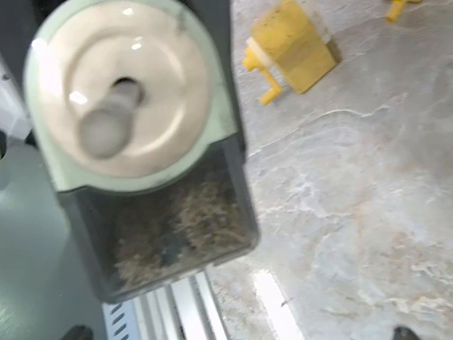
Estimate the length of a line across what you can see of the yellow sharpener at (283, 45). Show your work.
Actual size ~ 8.9 cm
Edges: (268, 12), (305, 91)
Size in the image = sqrt((305 - 268)**2 + (91 - 12)**2) = 87 px
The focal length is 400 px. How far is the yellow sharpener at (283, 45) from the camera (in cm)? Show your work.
Depth = focal length * actual size / size in the image = 400 * 8.9 / 87 = 40.9 cm
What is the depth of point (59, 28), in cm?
10.9
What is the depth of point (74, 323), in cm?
46.0
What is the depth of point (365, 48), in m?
0.418
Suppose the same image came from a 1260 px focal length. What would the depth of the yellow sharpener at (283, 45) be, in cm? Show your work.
Depth = focal length * actual size / size in the image = 1260 * 8.9 / 87 = 128.9 cm
